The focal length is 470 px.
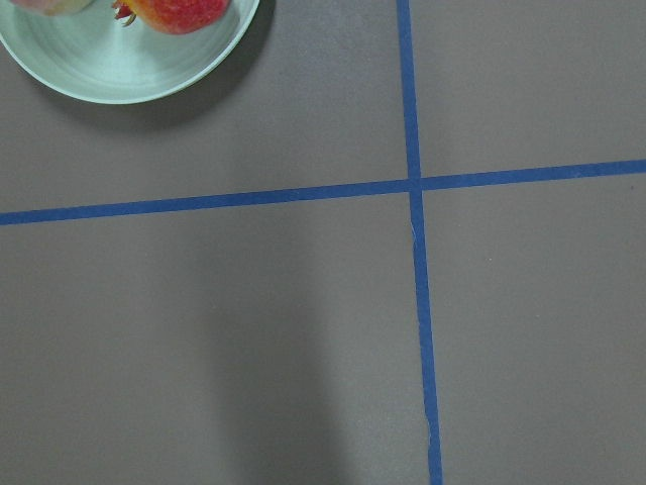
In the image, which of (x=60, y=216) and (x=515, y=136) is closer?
(x=515, y=136)

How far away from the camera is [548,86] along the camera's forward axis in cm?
36.0

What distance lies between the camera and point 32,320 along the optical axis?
0.389m

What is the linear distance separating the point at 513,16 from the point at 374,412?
0.329 m

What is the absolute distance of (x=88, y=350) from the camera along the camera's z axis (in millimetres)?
386

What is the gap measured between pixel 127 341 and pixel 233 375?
9.3 cm

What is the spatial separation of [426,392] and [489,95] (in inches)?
9.38

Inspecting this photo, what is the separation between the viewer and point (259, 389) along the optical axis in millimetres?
377

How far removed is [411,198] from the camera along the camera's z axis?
368 millimetres

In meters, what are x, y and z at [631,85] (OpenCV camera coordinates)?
(0.237, -0.119, 0.356)

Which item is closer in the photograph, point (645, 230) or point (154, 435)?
point (645, 230)

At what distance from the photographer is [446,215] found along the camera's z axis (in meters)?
0.366

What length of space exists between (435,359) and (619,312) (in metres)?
0.145

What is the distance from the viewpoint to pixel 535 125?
361 millimetres

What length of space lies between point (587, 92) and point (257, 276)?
11.60 inches

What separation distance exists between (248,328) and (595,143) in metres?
0.307

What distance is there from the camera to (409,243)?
36.8 centimetres

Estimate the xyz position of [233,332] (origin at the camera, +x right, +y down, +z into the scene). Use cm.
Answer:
(-7.3, 7.5, 37.8)

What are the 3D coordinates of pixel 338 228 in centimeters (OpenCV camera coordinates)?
(1.2, -1.0, 37.2)

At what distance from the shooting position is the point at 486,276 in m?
0.365
